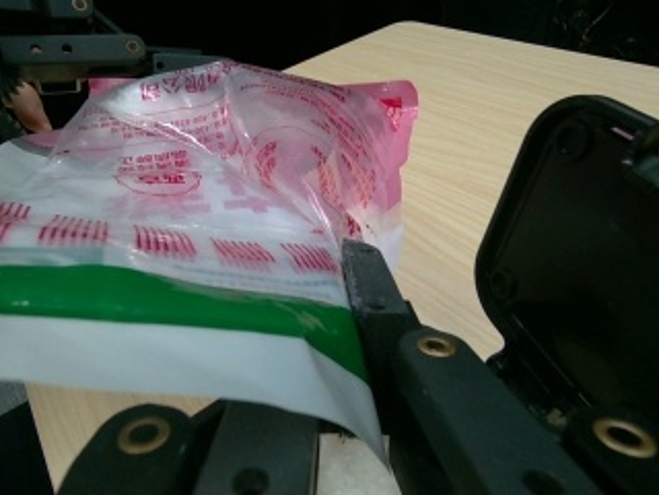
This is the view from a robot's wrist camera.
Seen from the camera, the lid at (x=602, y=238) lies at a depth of 112 mm.
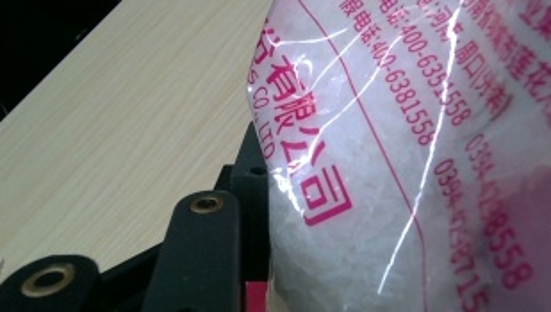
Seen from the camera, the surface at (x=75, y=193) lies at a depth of 306 mm.
